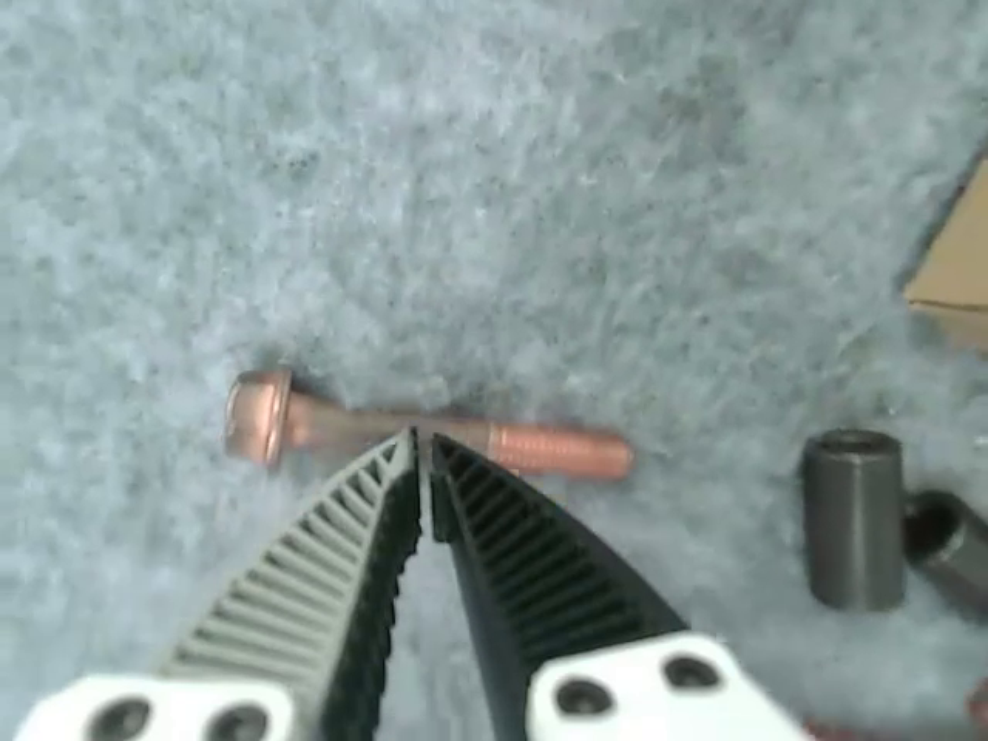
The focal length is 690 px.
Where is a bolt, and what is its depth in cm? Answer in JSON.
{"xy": [534, 446], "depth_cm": 13.0}
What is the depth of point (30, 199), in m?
0.121
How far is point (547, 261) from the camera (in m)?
0.127
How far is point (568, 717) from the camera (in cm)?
7.1
